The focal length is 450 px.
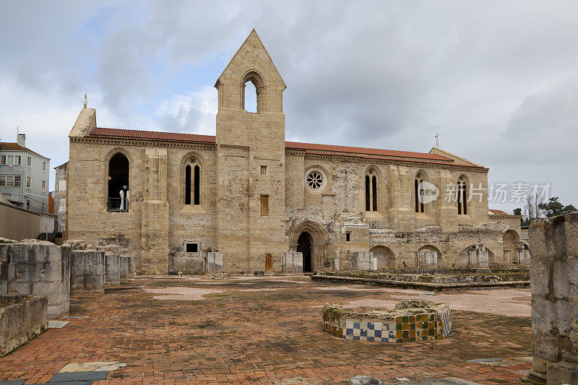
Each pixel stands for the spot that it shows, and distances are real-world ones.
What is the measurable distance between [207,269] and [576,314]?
28306 millimetres

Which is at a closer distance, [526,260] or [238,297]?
[238,297]

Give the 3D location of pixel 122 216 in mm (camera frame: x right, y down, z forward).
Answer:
(-11703, 1676, 31297)

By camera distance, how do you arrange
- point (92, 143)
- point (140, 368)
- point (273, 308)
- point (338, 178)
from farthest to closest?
1. point (338, 178)
2. point (92, 143)
3. point (273, 308)
4. point (140, 368)

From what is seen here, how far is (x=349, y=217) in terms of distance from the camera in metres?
37.1

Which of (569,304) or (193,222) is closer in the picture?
(569,304)

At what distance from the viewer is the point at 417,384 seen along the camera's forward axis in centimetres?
407

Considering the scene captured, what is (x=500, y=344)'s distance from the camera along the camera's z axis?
22.0ft

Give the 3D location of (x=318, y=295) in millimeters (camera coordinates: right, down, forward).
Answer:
(963, 3378, 14664)

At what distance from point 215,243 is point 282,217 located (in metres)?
5.30

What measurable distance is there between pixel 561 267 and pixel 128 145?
31.7 metres

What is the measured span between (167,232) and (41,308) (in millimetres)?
24215

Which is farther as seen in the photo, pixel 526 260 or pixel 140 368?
pixel 526 260

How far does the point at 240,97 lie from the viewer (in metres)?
34.2

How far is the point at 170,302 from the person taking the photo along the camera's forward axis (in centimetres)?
1226

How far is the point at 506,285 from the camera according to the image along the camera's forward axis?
17.2 m

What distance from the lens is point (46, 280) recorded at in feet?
28.3

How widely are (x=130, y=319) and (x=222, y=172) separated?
24406 millimetres

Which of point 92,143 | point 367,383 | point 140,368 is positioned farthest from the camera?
point 92,143

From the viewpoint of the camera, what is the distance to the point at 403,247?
3825 centimetres

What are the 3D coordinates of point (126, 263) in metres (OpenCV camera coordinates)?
(-7.91, 3.44, 21.62)

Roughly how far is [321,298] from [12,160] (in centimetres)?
5741

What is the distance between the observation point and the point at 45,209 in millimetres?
62562
